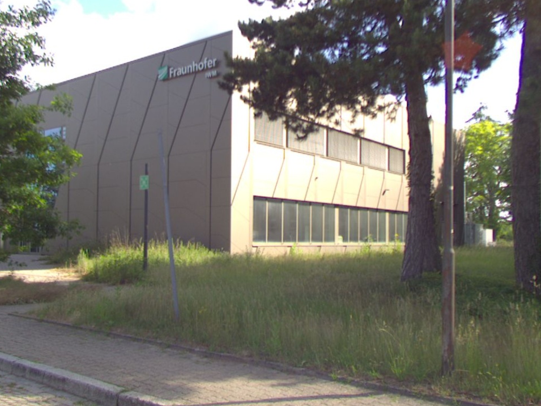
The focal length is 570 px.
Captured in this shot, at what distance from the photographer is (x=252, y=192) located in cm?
2518

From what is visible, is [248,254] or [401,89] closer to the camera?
[401,89]

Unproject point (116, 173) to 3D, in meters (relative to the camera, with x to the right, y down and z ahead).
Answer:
(-7.99, -1.47, 28.83)

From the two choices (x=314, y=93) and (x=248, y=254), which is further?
(x=248, y=254)

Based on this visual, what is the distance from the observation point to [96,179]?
2972 centimetres

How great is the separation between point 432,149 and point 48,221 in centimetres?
941

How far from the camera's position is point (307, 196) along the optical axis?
95.1 feet

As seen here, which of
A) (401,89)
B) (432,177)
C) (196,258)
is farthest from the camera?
(196,258)

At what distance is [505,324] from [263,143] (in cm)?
1874

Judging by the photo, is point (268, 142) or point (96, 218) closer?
point (268, 142)

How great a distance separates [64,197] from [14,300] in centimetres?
2145

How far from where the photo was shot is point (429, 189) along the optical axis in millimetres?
13840

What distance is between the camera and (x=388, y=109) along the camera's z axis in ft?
32.8

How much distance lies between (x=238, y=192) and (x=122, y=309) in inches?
627

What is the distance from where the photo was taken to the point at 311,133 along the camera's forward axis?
37.6ft

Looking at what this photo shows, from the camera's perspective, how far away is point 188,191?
25.5m

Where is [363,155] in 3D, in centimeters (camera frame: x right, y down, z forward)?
(548, -277, 3431)

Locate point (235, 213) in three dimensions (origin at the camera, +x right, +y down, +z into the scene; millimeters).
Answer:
(-1537, 429, 24094)

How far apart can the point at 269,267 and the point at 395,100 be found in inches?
401

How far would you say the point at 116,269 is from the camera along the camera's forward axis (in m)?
17.2

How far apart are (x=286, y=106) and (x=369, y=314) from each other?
472 cm

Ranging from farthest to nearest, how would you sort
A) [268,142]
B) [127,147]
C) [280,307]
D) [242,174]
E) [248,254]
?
[127,147] → [268,142] → [242,174] → [248,254] → [280,307]

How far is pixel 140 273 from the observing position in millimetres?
16879
